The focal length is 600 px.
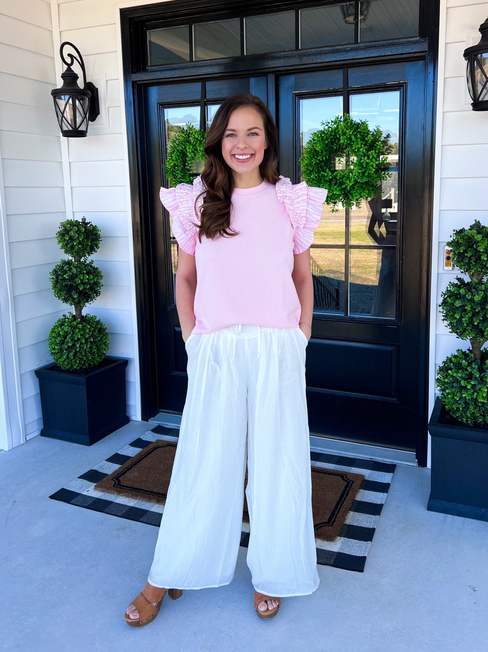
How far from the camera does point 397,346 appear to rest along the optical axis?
10.4 feet

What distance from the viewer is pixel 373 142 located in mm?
2957

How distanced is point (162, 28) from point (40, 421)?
7.87ft

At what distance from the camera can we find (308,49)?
297 centimetres

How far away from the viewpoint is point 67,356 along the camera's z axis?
3400 mm

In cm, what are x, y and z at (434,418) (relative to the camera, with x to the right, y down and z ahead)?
(86, 42, 270)

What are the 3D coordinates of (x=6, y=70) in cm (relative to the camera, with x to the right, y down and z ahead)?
(-128, -138, 321)

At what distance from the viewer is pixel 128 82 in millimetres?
3377

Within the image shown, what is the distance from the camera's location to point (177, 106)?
11.2 feet

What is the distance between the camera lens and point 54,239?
362 centimetres

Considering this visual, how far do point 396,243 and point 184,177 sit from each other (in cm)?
123

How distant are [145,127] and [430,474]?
2498 millimetres

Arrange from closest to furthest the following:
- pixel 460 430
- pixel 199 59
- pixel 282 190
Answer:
pixel 282 190, pixel 460 430, pixel 199 59

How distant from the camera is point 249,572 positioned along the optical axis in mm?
2277

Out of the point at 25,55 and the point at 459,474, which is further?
the point at 25,55

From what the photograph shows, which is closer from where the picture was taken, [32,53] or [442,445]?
[442,445]

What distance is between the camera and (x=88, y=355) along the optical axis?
3.43 m

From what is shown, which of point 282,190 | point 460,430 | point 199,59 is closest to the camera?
point 282,190

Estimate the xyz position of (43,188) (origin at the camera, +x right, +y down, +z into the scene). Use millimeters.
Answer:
(-1187, -811, 3520)

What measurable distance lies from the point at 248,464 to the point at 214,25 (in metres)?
2.43

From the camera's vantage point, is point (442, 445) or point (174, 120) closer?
point (442, 445)

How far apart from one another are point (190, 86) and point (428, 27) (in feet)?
4.25

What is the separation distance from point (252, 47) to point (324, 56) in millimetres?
425
